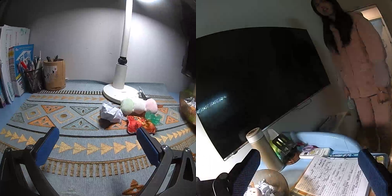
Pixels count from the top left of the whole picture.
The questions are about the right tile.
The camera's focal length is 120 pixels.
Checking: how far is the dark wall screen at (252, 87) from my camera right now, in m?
About 0.535m from the camera.
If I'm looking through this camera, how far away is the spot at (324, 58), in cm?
Approximately 114.8cm.
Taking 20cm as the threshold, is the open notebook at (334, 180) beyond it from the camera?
yes
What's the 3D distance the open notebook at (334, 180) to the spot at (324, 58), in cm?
It's about 111.0cm.
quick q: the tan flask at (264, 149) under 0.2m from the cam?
no
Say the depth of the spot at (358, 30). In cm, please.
The spot at (358, 30) sits about 64.9cm away.
